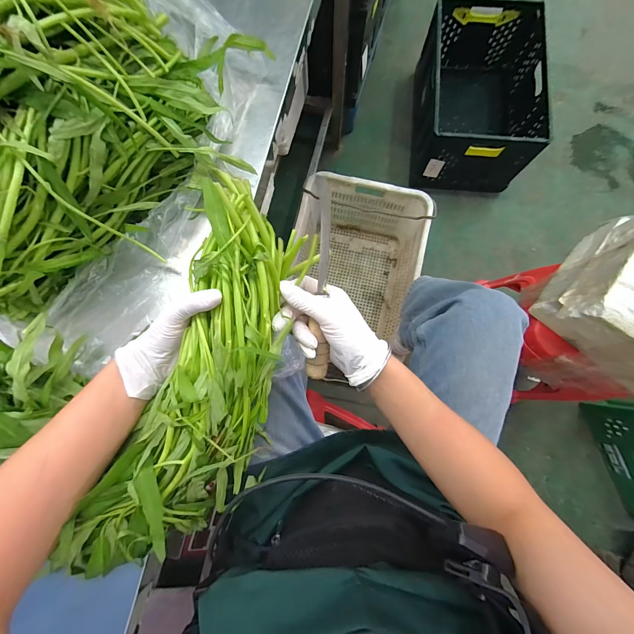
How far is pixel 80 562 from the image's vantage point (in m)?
0.27

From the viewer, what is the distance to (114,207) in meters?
0.35

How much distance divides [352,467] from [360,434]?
0.157ft

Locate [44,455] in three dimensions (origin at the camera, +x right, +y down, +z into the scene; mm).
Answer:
(-220, 112, 240)

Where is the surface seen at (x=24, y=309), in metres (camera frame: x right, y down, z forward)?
(-0.352, -0.010, 0.353)

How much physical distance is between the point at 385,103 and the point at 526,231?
847mm

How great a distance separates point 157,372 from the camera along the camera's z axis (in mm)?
291

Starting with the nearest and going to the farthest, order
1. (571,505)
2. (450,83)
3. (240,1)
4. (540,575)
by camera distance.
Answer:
(540,575), (240,1), (571,505), (450,83)

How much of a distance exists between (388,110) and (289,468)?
1517mm

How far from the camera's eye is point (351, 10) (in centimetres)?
81.8

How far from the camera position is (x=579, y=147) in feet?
4.24

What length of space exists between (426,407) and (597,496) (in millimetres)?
1287

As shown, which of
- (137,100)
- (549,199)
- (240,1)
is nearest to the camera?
(137,100)

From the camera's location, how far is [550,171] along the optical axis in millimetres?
1260

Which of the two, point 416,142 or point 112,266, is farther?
point 416,142

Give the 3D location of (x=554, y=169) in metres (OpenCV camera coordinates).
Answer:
(1.030, -0.641, 1.259)

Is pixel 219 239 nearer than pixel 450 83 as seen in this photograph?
Yes

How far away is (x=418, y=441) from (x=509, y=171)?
126.9 cm

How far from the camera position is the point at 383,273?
1.19m

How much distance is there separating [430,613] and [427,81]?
5.010ft

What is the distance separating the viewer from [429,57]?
1168 mm

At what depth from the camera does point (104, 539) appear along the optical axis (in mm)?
272
